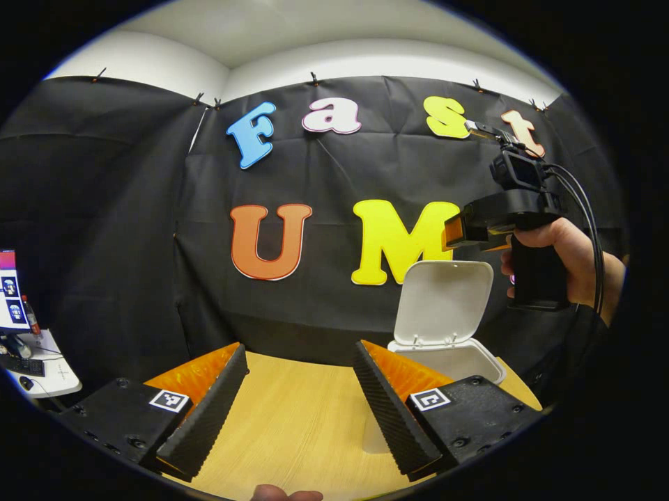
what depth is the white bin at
348 millimetres
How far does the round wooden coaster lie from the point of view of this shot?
not found
